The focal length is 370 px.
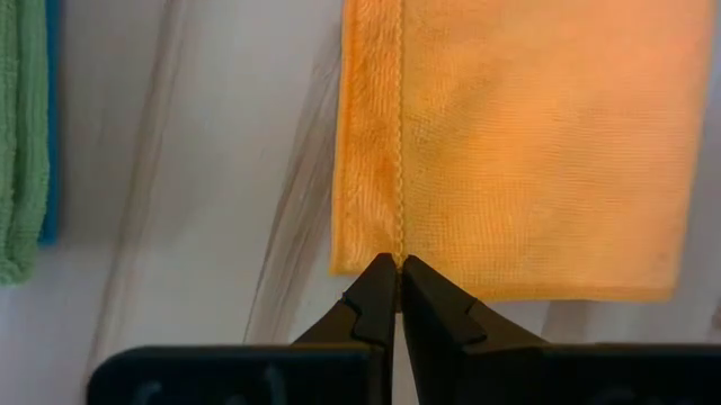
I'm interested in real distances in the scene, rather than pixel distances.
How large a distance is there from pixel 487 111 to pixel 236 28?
0.331 ft

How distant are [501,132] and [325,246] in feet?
0.278

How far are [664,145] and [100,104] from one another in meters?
0.219

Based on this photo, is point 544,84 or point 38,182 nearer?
point 38,182

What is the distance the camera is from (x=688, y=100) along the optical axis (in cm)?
14.6

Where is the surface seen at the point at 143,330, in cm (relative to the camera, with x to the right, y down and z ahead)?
(-8.8, 5.0, 14.5)

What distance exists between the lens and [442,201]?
0.464ft

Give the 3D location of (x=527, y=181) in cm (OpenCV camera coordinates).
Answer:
(6.5, -1.0, 14.4)

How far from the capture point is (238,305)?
0.490ft

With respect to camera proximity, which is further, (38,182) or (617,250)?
(617,250)

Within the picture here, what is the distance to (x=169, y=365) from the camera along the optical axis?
3.5 cm

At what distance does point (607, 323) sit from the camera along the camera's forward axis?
0.575ft

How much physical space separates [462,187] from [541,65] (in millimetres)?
58

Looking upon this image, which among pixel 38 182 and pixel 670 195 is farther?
pixel 670 195

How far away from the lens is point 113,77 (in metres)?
0.132

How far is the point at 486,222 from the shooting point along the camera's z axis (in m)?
0.143

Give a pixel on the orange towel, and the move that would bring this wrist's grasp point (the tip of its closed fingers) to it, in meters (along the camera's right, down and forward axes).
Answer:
(518, 134), offset (0.051, -0.047, 0.035)

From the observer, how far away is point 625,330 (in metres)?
0.177
